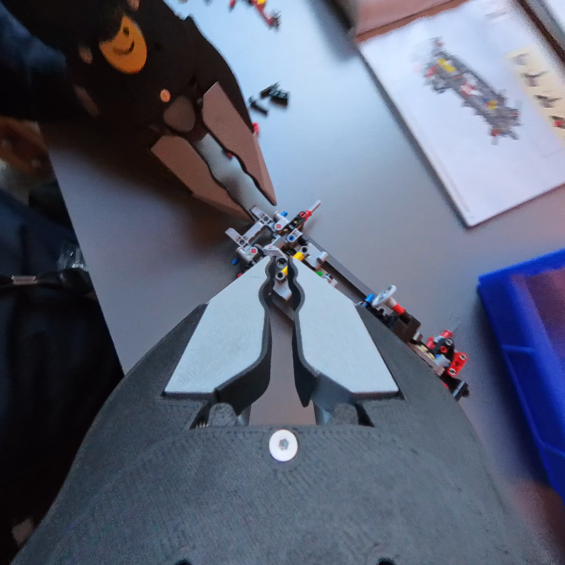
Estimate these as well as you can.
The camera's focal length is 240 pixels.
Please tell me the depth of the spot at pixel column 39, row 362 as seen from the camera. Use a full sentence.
The depth of the spot at pixel column 39, row 362 is 0.208 metres.
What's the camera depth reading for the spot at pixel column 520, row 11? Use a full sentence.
In camera coordinates, the spot at pixel column 520, row 11 has a depth of 0.295 metres.
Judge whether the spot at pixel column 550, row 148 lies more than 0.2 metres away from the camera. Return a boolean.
True
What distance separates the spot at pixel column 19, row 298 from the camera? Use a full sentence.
The spot at pixel column 19, row 298 sits 0.206 metres from the camera.
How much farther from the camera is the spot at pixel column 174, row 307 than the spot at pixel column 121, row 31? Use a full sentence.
Seen from the camera, the spot at pixel column 174, row 307 lies further off than the spot at pixel column 121, row 31 by about 0.089 metres.
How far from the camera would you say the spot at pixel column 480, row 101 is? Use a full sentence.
The spot at pixel column 480, row 101 sits 0.266 metres from the camera.
